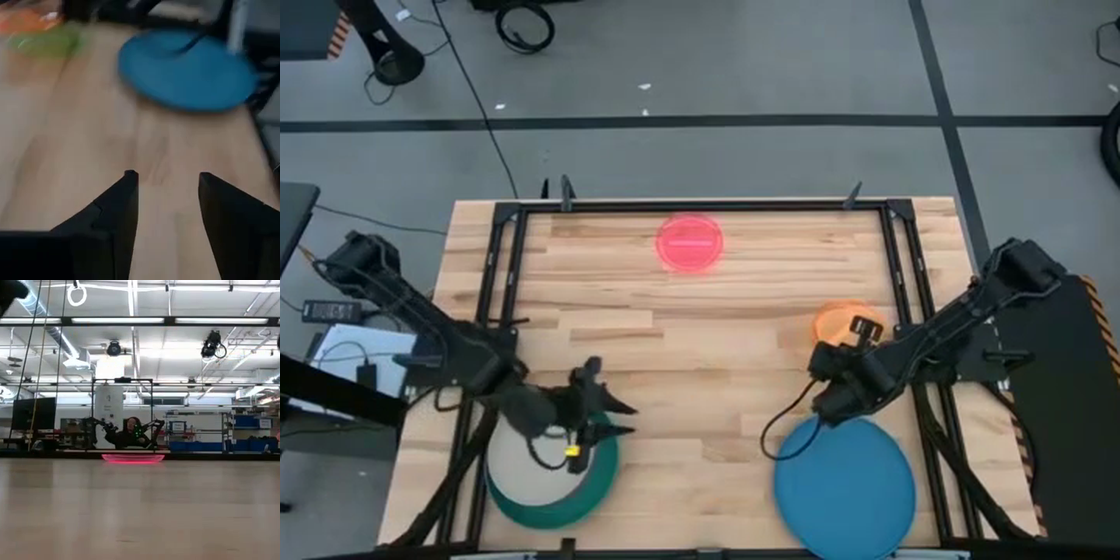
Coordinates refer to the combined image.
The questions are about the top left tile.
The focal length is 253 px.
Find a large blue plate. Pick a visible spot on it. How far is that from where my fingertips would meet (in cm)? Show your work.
Where the fingertips would meet: pixel (173, 186), depth ≈ 11.0 cm
Large blue plate: pixel (186, 69), depth ≈ 50.1 cm
Forward = object depth - fingertip depth = 50.1 - 11.0 = 39.1 cm
Right of the fingertips ≈ 6.2 cm
Down from the fingertips ≈ -16.5 cm
Distance = √(forward² + right² + down²) = √(39.1² + 6.2² + (-16.5)²) = 42.9 cm
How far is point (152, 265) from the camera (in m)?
0.248
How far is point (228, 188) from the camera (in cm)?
8.8
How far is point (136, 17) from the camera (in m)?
0.593
